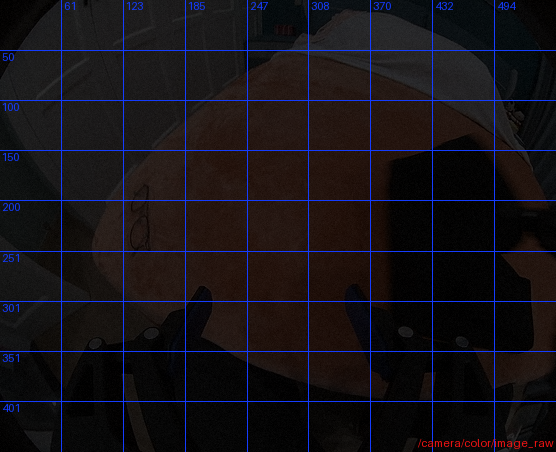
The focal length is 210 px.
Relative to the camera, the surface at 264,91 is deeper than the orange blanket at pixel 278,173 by 16.4 centimeters.
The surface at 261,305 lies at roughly 23.7 centimeters from the camera.
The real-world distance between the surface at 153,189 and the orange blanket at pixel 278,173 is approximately 21.7 centimeters.
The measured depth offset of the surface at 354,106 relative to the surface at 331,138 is 9.1 centimeters.
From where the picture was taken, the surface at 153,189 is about 31.8 centimeters away.
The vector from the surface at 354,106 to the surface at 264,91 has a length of 25.4 centimeters.
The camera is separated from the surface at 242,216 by 29.5 centimeters.
